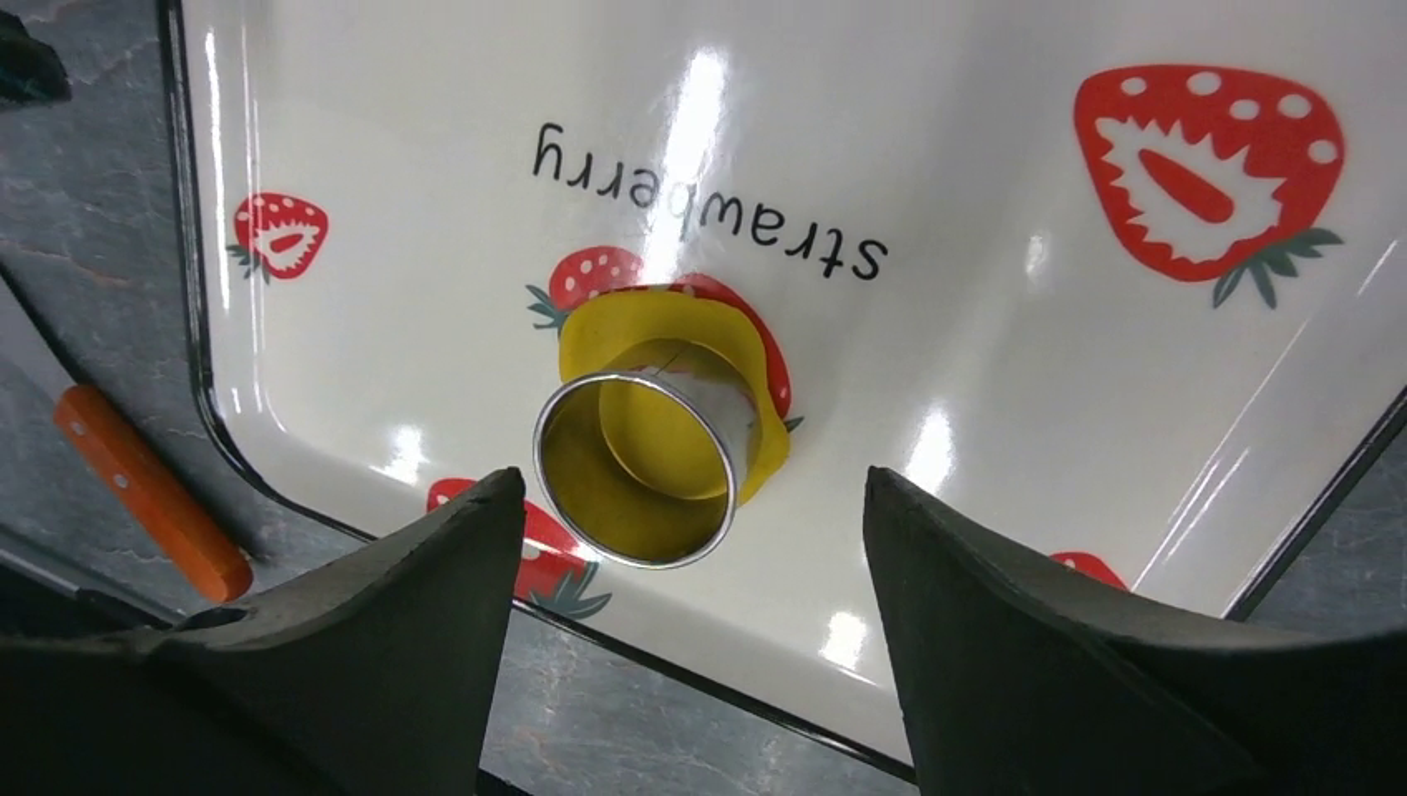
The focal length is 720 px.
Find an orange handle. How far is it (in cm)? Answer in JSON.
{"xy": [143, 485], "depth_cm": 31.0}
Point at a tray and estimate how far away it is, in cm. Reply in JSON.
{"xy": [1042, 208], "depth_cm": 17.8}
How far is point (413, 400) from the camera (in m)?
0.262
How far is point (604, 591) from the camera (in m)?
0.267
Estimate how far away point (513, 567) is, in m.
0.141
